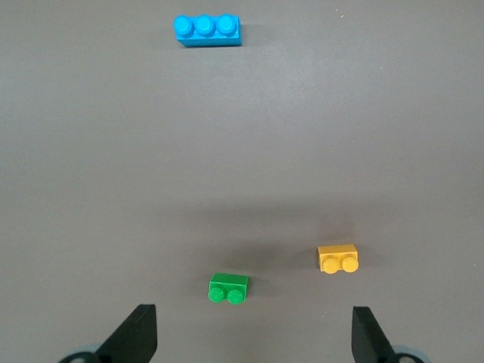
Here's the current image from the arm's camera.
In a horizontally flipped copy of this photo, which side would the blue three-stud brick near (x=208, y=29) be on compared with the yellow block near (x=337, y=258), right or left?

right

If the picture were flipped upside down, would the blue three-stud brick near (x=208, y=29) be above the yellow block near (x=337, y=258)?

no

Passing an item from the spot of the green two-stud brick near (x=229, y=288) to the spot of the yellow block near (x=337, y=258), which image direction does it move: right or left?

right

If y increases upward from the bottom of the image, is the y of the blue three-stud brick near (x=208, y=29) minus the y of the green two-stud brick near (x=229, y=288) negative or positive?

positive

